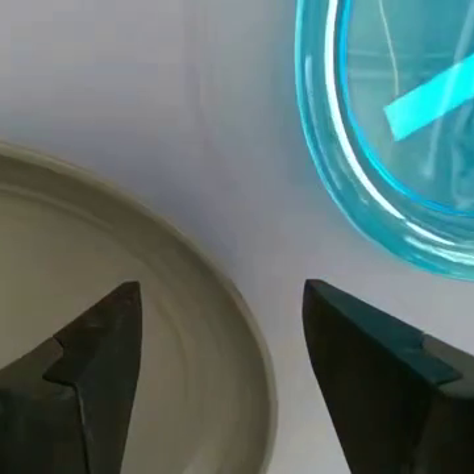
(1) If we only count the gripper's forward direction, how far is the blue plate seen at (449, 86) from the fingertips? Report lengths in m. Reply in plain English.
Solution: 0.032 metres in the pointing direction.
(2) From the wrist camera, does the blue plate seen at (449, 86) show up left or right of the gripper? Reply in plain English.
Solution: Right for the blue plate seen at (449, 86).
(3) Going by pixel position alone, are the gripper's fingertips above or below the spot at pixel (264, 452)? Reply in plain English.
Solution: The gripper's fingertips appear above the spot at pixel (264, 452) in the image.
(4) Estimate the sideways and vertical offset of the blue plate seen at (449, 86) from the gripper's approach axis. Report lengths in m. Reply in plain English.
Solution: Go 0.065 metres to the right and 0.054 metres up.
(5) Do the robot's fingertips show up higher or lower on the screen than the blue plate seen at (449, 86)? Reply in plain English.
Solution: In the image, the robot's fingertips appear lower than the blue plate seen at (449, 86).
